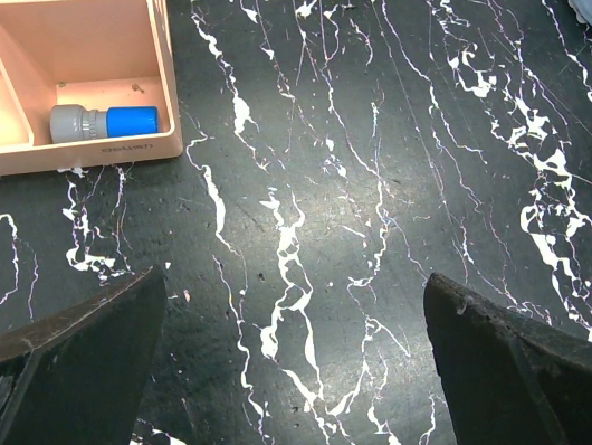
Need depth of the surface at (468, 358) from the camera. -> Close to 109 mm.
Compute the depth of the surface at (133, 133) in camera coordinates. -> 277 mm or so.
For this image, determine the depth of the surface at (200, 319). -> Looks like 292 mm.
